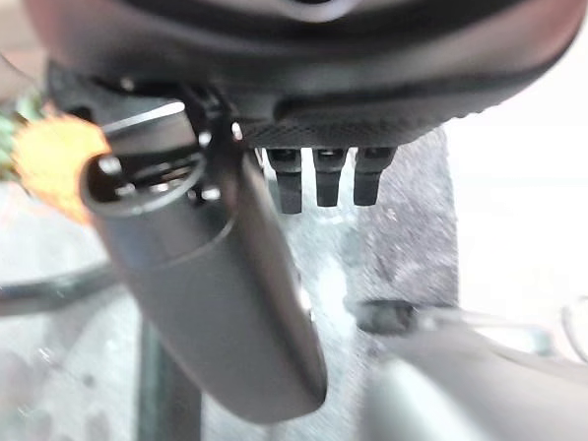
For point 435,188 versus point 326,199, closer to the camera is point 326,199.
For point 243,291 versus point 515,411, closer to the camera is point 243,291.
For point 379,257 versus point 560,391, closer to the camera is point 560,391.
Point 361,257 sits 20.6 inches from the camera.
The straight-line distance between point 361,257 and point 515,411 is 15.6 inches.
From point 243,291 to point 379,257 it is 20.7 inches.
